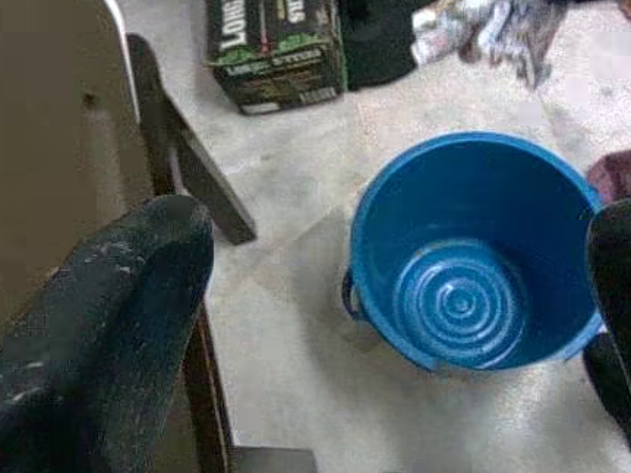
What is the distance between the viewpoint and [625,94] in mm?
883

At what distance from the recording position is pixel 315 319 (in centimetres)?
83.3

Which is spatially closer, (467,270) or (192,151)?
(192,151)

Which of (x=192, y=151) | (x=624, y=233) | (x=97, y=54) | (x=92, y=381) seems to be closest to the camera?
(x=92, y=381)

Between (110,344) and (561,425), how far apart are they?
2.575 ft

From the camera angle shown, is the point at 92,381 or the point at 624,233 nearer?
the point at 92,381

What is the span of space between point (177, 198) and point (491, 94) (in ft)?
2.933

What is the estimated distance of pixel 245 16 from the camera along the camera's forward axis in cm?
85.6

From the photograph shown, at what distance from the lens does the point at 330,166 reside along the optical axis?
0.908 meters

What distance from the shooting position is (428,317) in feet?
2.619

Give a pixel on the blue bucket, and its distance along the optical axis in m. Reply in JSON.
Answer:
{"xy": [472, 264], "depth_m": 0.816}

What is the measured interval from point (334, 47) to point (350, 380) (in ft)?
1.544

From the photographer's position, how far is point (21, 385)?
59mm

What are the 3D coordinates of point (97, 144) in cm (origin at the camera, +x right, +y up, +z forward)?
(-11.1, 4.7, 30.9)

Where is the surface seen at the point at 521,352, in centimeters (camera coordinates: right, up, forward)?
(25.0, -14.0, 71.1)

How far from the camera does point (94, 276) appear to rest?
0.231ft

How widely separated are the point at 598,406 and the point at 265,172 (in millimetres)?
564

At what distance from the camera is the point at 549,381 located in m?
0.763
